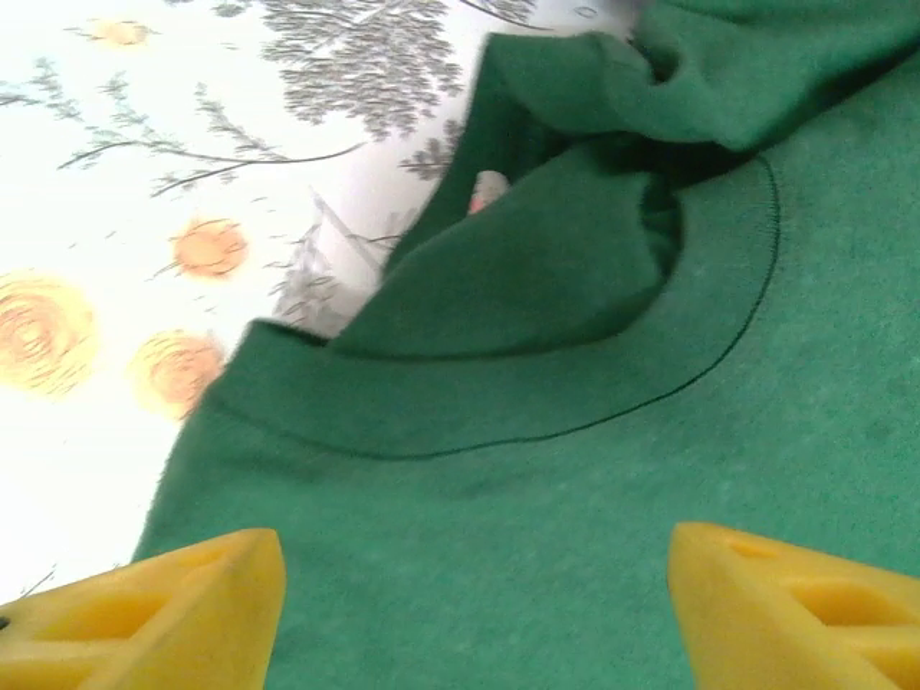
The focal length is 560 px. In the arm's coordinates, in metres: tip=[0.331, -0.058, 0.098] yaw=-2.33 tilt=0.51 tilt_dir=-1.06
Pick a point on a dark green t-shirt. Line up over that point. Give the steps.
Dark green t-shirt: pixel (669, 334)
Spot straight below the gripper: (436, 475)
Gap right in the picture ≈ 0.057 m
Gap up in the picture ≈ 0.037 m
Picture right, in the arm's axes = (cos(yaw), sin(yaw)) = (cos(-2.33), sin(-2.33)) = (-0.688, -0.725)
Picture up, in the arm's axes = (-sin(yaw), cos(yaw)) = (0.725, -0.688)
Move = gap right * picture right + gap up * picture up = 0.057 * (-0.688, -0.725) + 0.037 * (0.725, -0.688) = (-0.012, -0.067) m
New position = tip + move = (0.331, -0.058) + (-0.012, -0.067) = (0.319, -0.125) m
Length of the move = sqrt((-0.012)^2 + (-0.067)^2) = 0.068 m
Lined up already (within 0.02 m)? 0.068 >= 0.02, so no
